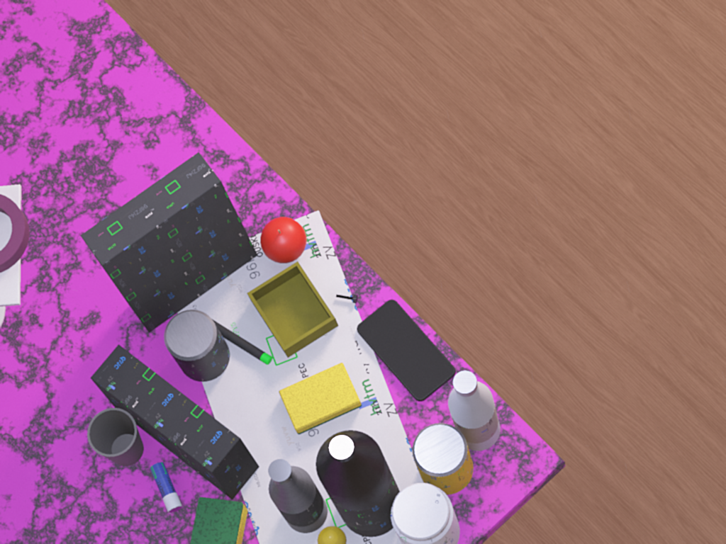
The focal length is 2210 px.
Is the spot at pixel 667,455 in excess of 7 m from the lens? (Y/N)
N.
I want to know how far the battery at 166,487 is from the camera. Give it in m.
3.07 m.
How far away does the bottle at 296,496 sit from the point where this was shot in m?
2.90 m.
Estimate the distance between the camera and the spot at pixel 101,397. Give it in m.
3.15 m.
